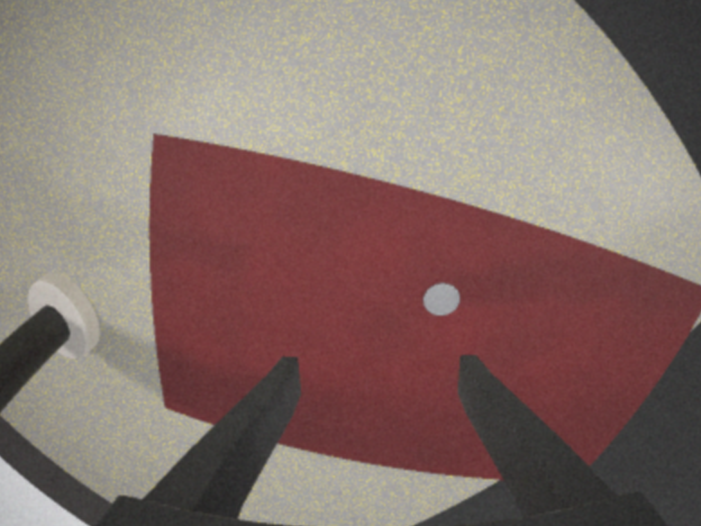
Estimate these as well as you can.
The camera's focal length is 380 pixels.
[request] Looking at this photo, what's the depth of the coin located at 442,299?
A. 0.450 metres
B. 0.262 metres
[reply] B. 0.262 metres
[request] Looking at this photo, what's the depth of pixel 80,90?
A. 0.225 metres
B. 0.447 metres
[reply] A. 0.225 metres
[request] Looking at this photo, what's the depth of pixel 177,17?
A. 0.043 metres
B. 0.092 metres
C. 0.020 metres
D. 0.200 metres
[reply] D. 0.200 metres
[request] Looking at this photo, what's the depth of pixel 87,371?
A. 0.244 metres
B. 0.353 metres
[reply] B. 0.353 metres
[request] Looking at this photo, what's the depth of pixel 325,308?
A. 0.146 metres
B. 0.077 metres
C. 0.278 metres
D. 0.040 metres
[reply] C. 0.278 metres
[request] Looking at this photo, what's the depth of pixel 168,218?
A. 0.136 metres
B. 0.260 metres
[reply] B. 0.260 metres
